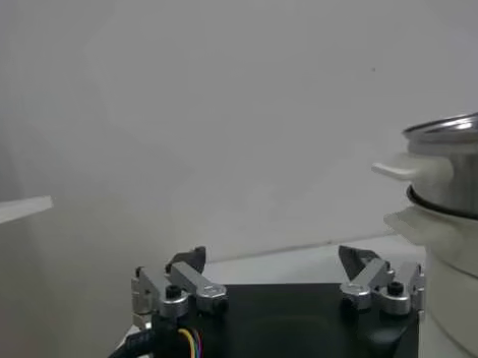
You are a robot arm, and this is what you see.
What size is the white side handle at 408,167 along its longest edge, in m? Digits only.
0.078
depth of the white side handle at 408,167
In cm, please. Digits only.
30.1
